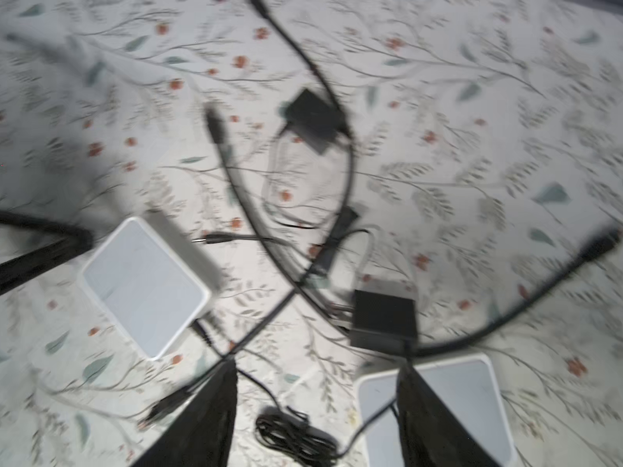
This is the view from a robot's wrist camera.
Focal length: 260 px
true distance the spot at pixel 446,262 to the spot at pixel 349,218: 93 millimeters
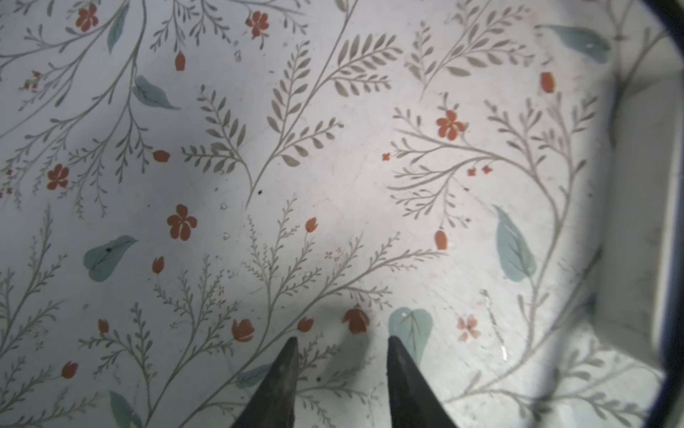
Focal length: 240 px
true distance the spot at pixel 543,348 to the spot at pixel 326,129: 134 millimeters
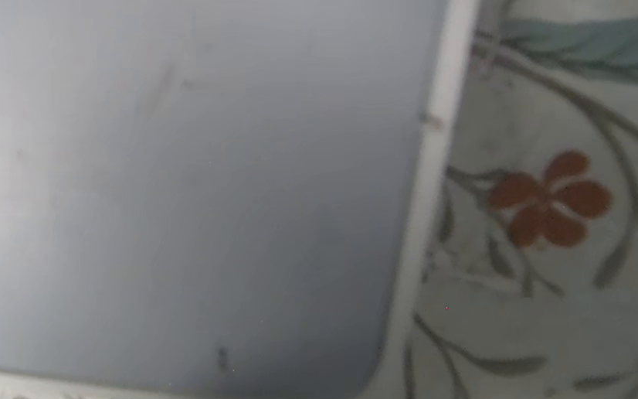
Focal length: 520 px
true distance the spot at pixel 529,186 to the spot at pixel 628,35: 23 millimeters
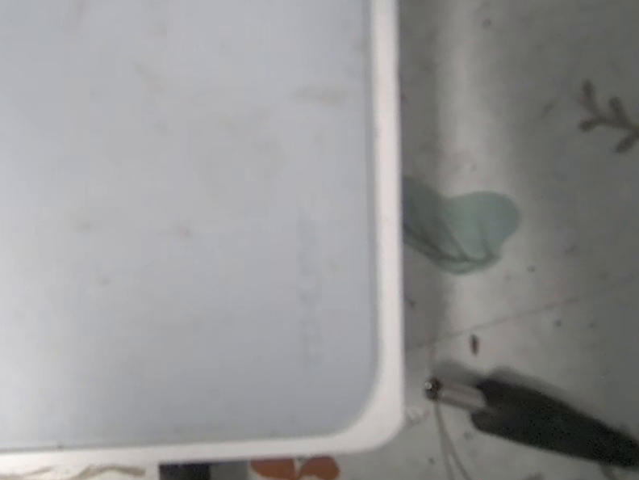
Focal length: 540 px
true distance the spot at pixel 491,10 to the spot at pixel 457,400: 57 millimeters
